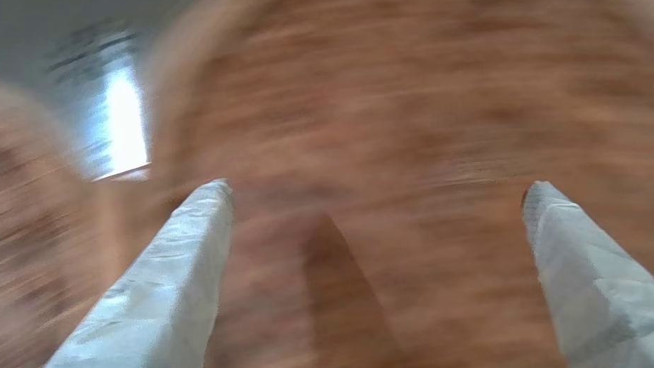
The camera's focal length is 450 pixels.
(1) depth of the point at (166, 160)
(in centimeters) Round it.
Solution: About 19 cm
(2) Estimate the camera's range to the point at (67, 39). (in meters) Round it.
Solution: About 0.48 m
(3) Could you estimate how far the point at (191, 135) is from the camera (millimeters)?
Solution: About 195 mm
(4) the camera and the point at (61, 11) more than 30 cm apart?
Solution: Yes
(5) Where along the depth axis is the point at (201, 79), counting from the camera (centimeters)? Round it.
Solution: About 20 cm
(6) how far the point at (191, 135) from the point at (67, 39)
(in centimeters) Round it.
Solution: About 38 cm
